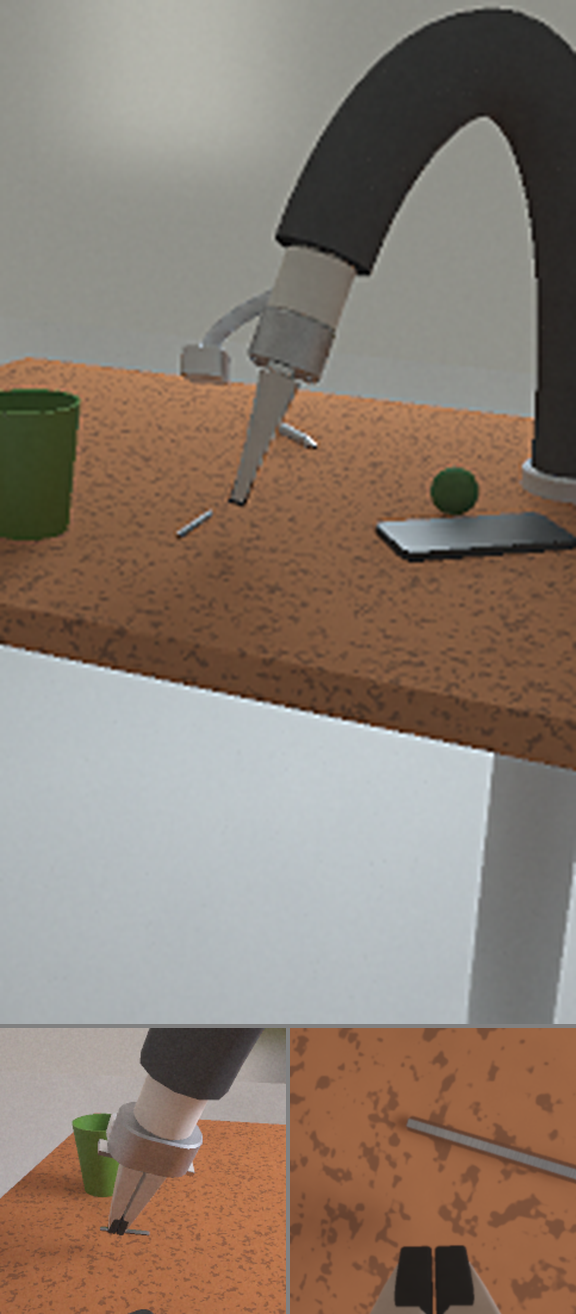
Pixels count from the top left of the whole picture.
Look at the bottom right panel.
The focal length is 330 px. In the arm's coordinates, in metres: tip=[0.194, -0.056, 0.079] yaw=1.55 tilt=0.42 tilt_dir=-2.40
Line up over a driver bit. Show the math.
Driver bit: pixel (498, 1150)
Going straight down, the gripper lands at: (454, 1245)
Offset right in the picture: about 0.017 m
Offset up in the picture: about 0.031 m
Picture right, in the arm's axes = (cos(yaw), sin(yaw)) = (cos(1.55), sin(1.55)) = (0.021, 1.000)
Picture up, in the arm's axes = (-sin(yaw), cos(yaw)) = (-1.000, 0.021)
Move = offset right * picture right + offset up * picture up = 0.017 * (0.021, 1.000) + 0.031 * (-1.000, 0.021) = (-0.031, 0.018) m
New position = tip + move = (0.194, -0.056) + (-0.031, 0.018) = (0.163, -0.038) m
Length of the move = sqrt((-0.031)^2 + 0.018^2) = 0.036 m
Lined up before the move (within 0.02 m)? 0.036 >= 0.02, so no
